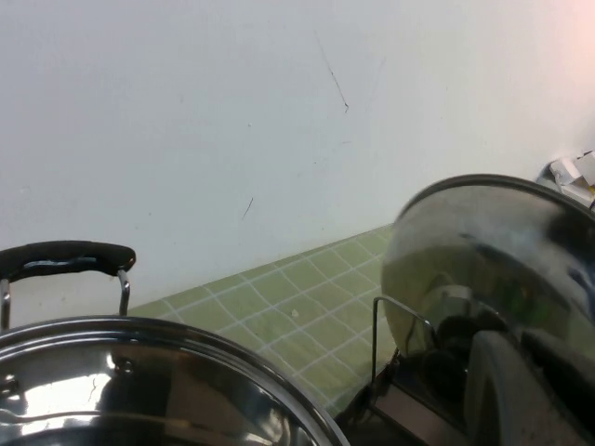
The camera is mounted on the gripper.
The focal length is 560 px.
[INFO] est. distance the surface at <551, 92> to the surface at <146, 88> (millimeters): 658
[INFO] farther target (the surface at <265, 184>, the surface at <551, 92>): surface at <551, 92>
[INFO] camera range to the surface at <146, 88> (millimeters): 399
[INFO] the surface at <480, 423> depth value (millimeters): 104
